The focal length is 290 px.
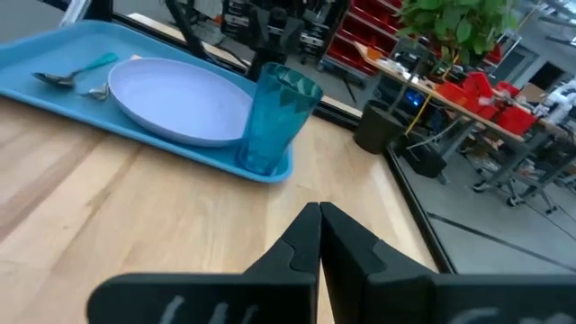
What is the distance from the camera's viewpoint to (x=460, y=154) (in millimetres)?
3766

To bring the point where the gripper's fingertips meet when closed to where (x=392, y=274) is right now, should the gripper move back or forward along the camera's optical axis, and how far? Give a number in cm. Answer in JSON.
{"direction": "back", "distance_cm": 5.3}

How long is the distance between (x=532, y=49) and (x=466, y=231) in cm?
401.4

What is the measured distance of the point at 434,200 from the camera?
246.1cm

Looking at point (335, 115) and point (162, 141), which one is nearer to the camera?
point (162, 141)

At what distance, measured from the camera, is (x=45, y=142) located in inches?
13.04

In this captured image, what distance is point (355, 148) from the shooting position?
668 millimetres

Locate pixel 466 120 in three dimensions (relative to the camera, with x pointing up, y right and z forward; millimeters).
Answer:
(438, 1809, 2930)

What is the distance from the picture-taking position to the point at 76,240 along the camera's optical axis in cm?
26.4

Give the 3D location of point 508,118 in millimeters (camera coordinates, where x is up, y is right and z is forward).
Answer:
(388, 1902, 2481)

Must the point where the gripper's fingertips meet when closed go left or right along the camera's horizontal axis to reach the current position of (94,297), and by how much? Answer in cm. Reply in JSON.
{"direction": "left", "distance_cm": 3.5}

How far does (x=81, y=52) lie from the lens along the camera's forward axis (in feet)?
1.65

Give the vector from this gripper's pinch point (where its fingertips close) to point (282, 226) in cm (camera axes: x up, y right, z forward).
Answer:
(-6.6, -2.0, 27.8)

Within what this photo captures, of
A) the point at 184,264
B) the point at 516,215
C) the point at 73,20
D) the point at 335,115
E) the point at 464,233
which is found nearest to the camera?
the point at 184,264

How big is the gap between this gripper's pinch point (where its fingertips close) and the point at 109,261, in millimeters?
244

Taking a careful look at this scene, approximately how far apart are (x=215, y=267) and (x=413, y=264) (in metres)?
0.28

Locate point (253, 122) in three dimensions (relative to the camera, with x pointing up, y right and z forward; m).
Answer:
(0.056, -0.049, 0.402)

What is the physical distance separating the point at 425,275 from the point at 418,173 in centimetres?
299.6

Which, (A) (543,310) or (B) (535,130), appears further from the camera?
(B) (535,130)

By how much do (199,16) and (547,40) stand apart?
16.725 feet

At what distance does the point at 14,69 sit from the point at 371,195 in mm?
586

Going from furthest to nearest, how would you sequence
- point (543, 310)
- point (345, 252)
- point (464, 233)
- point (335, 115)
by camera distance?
point (464, 233), point (335, 115), point (345, 252), point (543, 310)

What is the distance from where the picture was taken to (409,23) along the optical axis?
553mm

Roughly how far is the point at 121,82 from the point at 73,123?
0.11 meters

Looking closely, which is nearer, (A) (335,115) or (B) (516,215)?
(A) (335,115)

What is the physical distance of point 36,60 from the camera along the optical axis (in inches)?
17.08

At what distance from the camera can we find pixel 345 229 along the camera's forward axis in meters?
0.08
